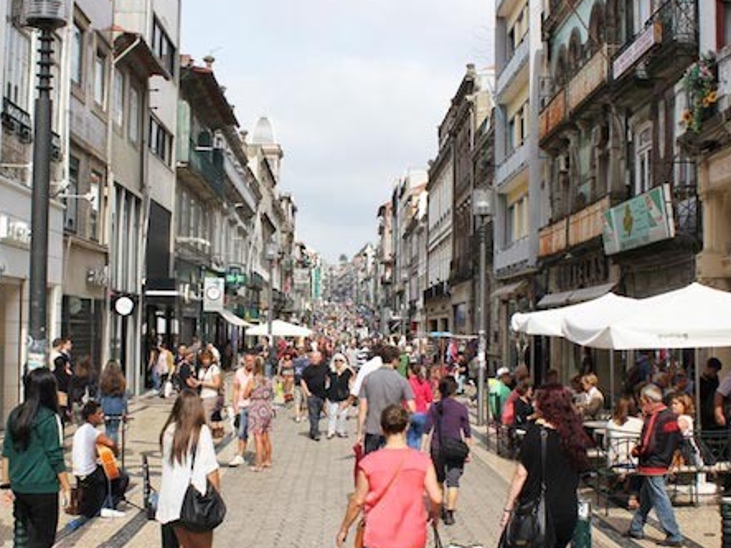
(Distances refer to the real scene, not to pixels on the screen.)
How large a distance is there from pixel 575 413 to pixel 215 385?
7903 millimetres

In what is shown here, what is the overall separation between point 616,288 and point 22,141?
44.0ft

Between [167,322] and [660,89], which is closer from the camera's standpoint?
[660,89]

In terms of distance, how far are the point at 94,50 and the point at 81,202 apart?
144 inches

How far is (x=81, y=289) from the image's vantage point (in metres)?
23.1

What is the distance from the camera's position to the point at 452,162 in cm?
5511

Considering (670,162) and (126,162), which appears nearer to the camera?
(670,162)

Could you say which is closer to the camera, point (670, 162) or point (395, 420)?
point (395, 420)

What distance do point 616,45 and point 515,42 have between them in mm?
13145

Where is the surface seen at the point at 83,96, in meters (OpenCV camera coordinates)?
(-6.39, -4.02, 22.43)

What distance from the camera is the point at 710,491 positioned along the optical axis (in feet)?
38.3

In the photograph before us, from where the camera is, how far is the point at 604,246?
22.7 meters

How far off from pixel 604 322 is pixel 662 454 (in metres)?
3.50

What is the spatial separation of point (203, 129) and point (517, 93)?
13.4 m

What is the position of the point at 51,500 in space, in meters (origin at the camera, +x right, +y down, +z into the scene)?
(-2.17, 1.57, 6.83)

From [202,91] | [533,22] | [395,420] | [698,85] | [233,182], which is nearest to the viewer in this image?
[395,420]

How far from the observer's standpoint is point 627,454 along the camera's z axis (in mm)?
11786

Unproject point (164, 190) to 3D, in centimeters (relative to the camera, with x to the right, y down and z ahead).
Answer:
(-679, -281, 3344)

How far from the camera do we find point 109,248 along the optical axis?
25.6 metres

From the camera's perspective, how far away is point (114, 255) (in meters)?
26.8

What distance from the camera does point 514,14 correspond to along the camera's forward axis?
120ft

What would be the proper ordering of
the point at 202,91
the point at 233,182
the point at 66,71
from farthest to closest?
1. the point at 233,182
2. the point at 202,91
3. the point at 66,71

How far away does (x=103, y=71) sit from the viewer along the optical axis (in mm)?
24727
